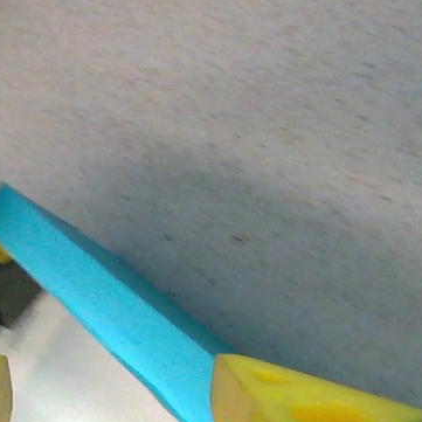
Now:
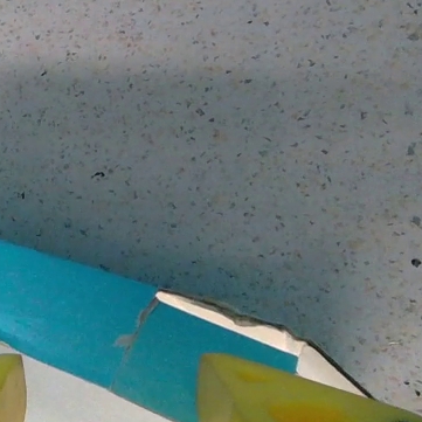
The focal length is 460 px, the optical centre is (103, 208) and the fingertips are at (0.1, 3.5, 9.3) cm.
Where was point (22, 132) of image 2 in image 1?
[180, 187]
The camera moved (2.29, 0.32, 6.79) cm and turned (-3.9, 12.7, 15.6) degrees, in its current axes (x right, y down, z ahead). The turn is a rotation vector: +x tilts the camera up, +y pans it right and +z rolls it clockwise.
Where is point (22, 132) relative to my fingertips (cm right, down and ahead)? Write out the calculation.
In image 1: (180, 187)
Lens distortion: small
With the camera's turn undone = (180, 187) rotated by (3.9, -12.7, -15.6) degrees = (66, 150)
Shift in x = 66 - 22 = 44 px
Pixels from centre = 66 - 103 = -37 px
Depth = (focal length * move right - pixels from centre * move ahead) / shift = (460 * 2.29 - (-37) * 6.79) / 44 = (1053.4 - (-251.23)) / 44 = 1304.63 / 44 = 29.7 cm
Right of the camera = (x - centre x) * depth / focal length = (22 - 103) * 29.7 / 460 = -5.2 cm
Down from the camera = (y - centre y) * depth / focal length = (132 - 208) * 29.7 / 460 = -4.9 cm
From the fingertips = (right, down, depth) - fingertips = (-5.2, -4.9, 29.7) - (0.1, 3.5, 9.3) = (-5.3, -8.4, 20.4) cm
Is that point where the fingertips would close? no
